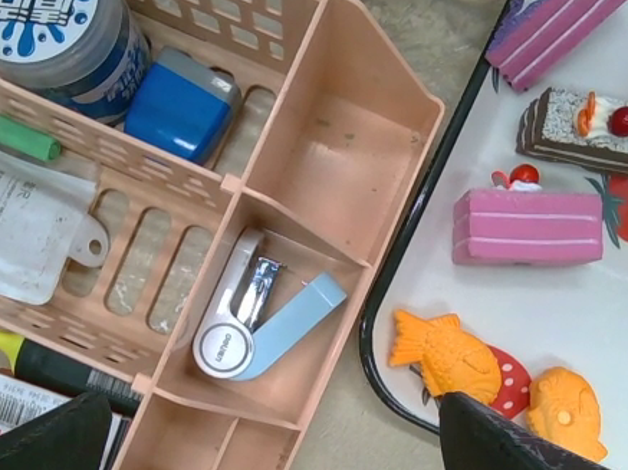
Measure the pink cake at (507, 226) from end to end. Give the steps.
Physical size ~ 6.9 cm
Endpoints: (454, 226), (601, 228)
Size in pixels = sqrt((601 - 454)**2 + (228 - 226)**2) = 147 px
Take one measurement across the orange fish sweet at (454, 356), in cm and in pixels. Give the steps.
Physical size ~ 5.1 cm
Endpoints: (393, 348), (496, 363)
Size in pixels = sqrt((496 - 393)**2 + (363 - 348)**2) = 104 px
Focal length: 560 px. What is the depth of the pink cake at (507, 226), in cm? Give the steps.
Depth = focal length * physical size / size in pixels = 560 * 6.9 / 147 = 26.3 cm
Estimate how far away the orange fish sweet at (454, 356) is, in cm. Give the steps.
Depth = focal length * physical size / size in pixels = 560 * 5.1 / 104 = 27.5 cm
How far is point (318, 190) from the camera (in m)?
0.292
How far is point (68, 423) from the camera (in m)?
0.121
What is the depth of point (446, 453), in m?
0.141
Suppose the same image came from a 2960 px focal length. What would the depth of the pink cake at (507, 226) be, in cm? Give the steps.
Depth = focal length * physical size / size in pixels = 2960 * 6.9 / 147 = 138.9 cm
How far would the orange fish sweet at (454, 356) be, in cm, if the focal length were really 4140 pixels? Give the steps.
Depth = focal length * physical size / size in pixels = 4140 * 5.1 / 104 = 203.0 cm
